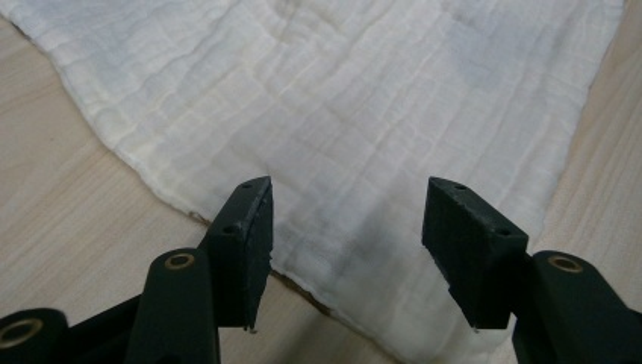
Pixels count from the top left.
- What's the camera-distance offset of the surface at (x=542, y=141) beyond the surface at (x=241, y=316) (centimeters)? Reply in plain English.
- Approximately 7.7 centimetres.
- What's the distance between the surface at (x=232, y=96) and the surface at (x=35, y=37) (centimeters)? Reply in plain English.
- roughly 9.7 centimetres
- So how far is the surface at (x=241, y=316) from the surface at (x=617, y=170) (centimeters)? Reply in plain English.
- Around 16.7 centimetres.
